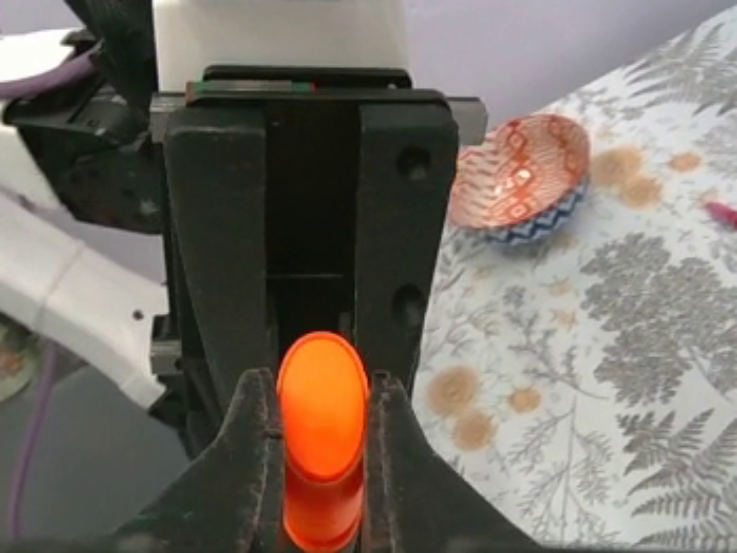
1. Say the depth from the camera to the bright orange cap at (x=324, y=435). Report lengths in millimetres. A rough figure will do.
122 mm
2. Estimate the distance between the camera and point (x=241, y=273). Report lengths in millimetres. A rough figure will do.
183 mm
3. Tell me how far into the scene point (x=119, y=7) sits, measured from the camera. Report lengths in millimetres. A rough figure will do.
243 mm
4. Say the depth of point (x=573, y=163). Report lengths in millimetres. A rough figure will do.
622 mm
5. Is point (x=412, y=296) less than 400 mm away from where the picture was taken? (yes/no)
yes
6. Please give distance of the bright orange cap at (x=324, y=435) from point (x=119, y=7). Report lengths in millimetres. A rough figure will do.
172 mm
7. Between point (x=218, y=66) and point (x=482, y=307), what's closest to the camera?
point (x=218, y=66)
